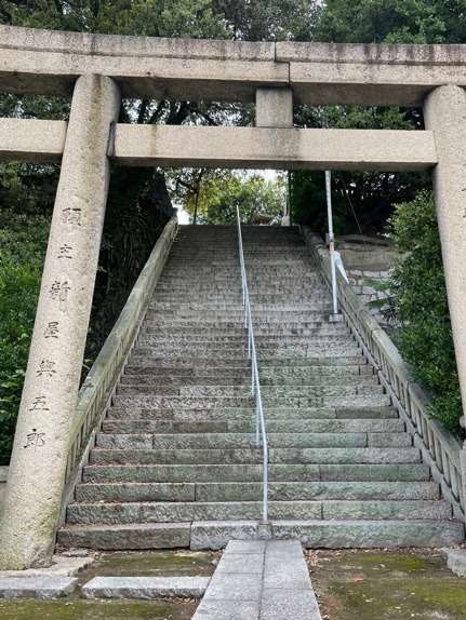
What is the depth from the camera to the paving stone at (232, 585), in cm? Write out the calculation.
Opposite edges: (207, 586), (261, 587)
Real span across the line of sight ≈ 34.1 cm
Span in the image = √((261 - 207)² + (587 - 586)²) = 54 px
Focal length ≈ 580 px
Depth = focal length · real span / span in the image = 580 · 34.1 / 54 = 366.3 cm
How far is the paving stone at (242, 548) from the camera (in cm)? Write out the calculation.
Opposite edges: (225, 547), (265, 547)
Real span across the line of sight ≈ 33.2 cm
Span in the image = 265 - 225 = 40 px
Depth = focal length · real span / span in the image = 580 · 33.2 / 40 = 481.4 cm
